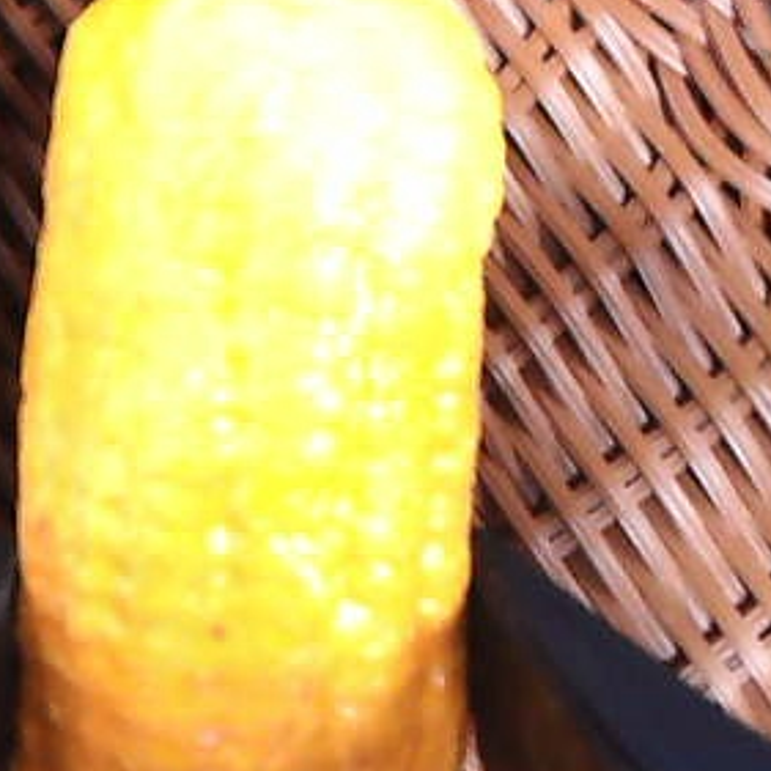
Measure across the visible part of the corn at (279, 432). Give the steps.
Real size ≈ 4.0 cm
Edge pixels: (21, 416), (479, 445)
Size in the image = √((479 − 21)² + (445 − 416)²) = 459 px
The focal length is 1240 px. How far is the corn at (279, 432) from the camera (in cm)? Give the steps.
Distance = focal length × real size ÷ size in the image = 1240 × 4.0 ÷ 459 = 10.8 cm
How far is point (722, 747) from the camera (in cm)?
8.1
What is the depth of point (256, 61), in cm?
10.3
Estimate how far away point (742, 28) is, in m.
0.144
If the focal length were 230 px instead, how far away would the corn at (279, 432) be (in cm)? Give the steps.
Distance = focal length × real size ÷ size in the image = 230 × 4.0 ÷ 459 = 2.0 cm
